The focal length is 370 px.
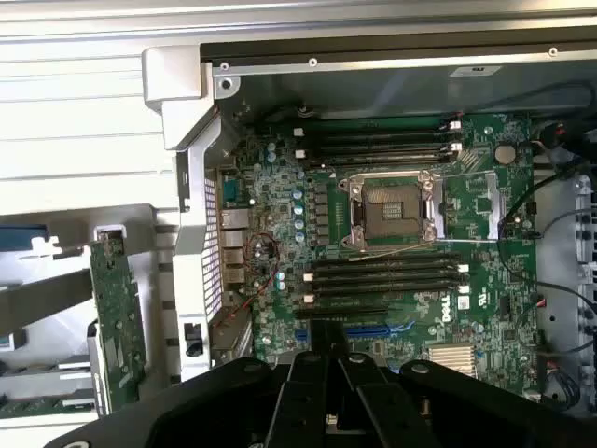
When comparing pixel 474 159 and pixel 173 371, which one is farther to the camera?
pixel 173 371

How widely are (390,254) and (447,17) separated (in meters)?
0.242

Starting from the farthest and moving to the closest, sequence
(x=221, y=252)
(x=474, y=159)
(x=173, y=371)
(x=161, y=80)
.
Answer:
1. (x=173, y=371)
2. (x=474, y=159)
3. (x=221, y=252)
4. (x=161, y=80)

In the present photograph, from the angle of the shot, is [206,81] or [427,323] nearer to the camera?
[206,81]

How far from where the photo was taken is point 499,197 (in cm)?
35.8

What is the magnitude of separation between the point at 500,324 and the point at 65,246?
15.44 inches

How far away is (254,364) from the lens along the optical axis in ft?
0.349

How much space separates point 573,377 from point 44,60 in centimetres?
63.1

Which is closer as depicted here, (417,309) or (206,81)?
(206,81)

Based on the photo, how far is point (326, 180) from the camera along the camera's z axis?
360mm

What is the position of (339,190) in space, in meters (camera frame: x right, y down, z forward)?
(0.040, -0.037, 0.360)

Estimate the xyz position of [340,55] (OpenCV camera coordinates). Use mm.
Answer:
(25, -99, 209)

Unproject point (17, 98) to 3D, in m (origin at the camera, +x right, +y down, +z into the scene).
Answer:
(-0.292, -0.135, 0.377)

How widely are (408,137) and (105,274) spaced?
30.3 centimetres

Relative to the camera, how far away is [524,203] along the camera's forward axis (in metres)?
0.356

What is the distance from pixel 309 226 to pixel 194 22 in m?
0.239

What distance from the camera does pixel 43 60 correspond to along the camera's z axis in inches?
14.82

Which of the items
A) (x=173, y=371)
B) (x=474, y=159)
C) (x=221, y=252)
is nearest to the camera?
(x=221, y=252)

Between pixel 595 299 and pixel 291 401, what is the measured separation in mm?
397

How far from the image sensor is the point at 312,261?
35.9 centimetres

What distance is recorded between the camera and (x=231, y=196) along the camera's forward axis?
353mm

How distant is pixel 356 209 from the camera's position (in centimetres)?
35.9

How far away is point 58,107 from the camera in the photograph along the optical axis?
0.377 metres
